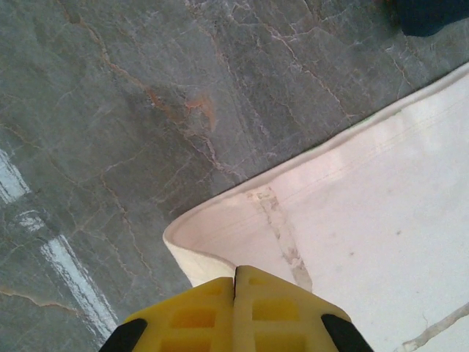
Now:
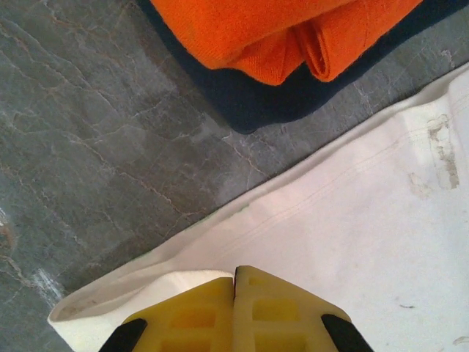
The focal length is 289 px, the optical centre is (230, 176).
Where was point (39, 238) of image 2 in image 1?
[233, 124]
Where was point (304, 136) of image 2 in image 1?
[447, 55]
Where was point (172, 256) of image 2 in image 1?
[333, 153]
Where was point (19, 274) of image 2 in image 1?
[212, 156]
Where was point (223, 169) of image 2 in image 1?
[382, 78]
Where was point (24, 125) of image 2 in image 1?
[239, 17]
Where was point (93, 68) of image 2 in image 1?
out of view
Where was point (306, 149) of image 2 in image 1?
[446, 67]
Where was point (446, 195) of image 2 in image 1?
out of view
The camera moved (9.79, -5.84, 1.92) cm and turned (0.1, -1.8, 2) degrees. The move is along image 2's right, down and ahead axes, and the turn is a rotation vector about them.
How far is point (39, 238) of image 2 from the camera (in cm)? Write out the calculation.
Match in image 1: (233, 124)
Lens distortion: small
Without the rotation = (233, 124) rotated by (-0.1, 1.8, -2) degrees = (240, 124)
Disparity in x = 240 - 39 = 201 px
Pixels from centre = 240 - 230 = 10 px
Depth = (focal length * move right - pixels from centre * move ahead) / disparity = (289 * 9.79 - 10 * 1.92) / 201 = (2829.31 - 19.2) / 201 = 2810.11 / 201 = 14.0 cm
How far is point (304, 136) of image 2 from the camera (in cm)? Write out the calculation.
Match in image 1: (447, 55)
Lens distortion: small
Without the rotation = (447, 55) rotated by (-0.1, 1.8, -2) degrees = (457, 45)
Disparity in x = 457 - 304 = 153 px
Pixels from centre = 457 - 230 = 227 px
Depth = (focal length * move right - pixels from centre * move ahead) / disparity = (289 * 9.79 - 227 * 1.92) / 153 = (2829.31 - 435.84) / 153 = 2393.47 / 153 = 15.6 cm
